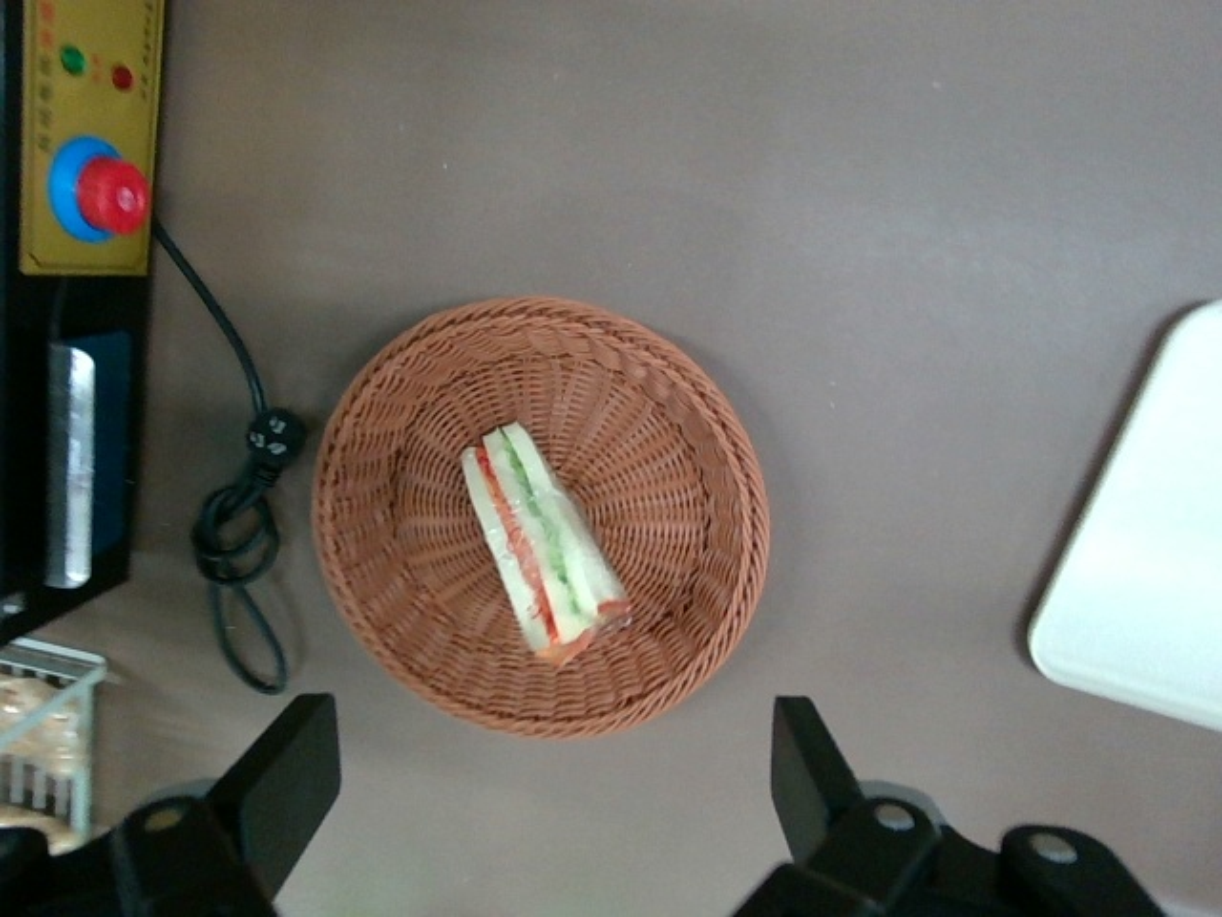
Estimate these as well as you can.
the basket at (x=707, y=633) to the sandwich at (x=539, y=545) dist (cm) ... 13.2
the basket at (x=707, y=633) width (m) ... 0.292
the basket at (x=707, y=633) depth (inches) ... 19.0
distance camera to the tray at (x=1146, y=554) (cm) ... 48.8
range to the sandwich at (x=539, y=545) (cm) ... 42.8
